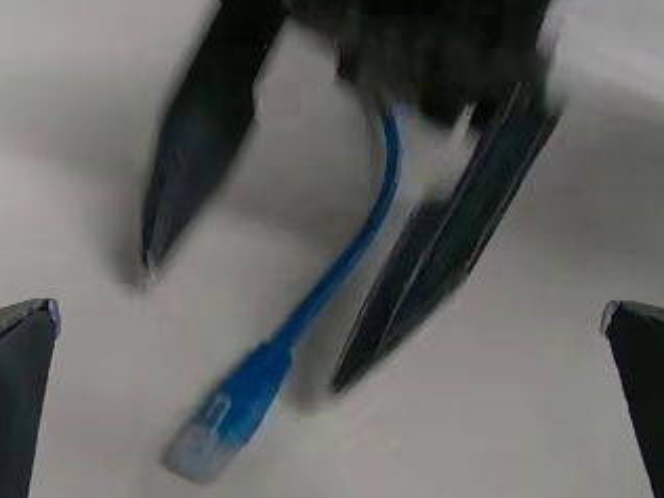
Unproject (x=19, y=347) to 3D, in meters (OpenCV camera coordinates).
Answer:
(-0.035, 0.011, 0.089)

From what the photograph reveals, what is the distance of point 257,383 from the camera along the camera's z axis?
19.6 centimetres

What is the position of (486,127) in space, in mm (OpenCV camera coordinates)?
(33, -26, 182)

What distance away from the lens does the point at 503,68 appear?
0.572ft

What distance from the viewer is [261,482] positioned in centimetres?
18.4

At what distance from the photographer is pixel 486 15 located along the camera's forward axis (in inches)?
6.65

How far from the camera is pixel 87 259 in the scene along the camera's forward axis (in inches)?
8.36

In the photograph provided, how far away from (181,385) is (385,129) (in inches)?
4.60

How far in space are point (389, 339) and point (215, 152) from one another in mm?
63

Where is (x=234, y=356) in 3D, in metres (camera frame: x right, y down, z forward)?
(-0.024, 0.027, 0.204)

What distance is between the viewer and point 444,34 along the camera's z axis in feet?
0.553

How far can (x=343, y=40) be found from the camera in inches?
6.88

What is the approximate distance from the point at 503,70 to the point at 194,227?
9.5 centimetres

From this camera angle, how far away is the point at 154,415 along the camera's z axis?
0.188 metres

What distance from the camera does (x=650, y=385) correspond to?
9.9 cm
